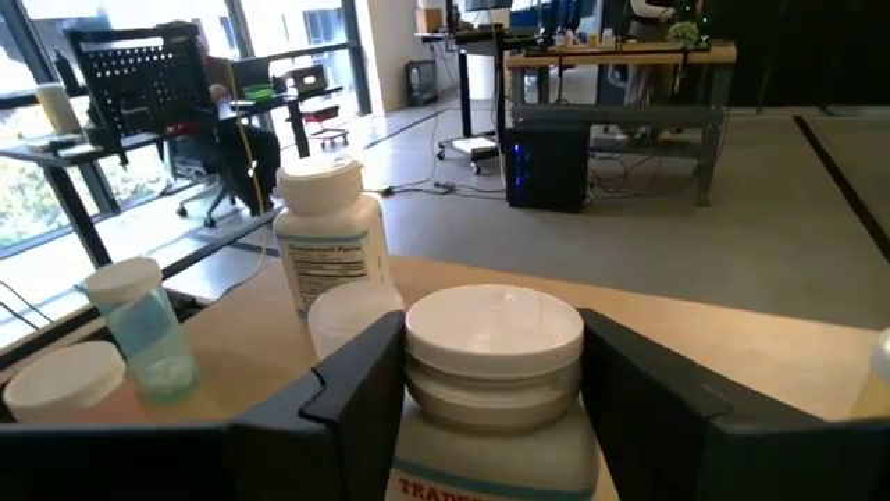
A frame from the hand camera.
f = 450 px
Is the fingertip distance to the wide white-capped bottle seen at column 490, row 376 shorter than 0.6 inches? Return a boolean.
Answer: False
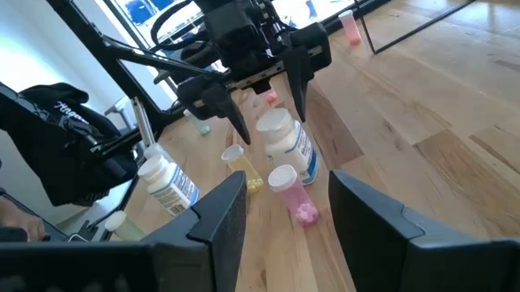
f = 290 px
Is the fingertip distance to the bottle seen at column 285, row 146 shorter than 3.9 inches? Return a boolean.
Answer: False
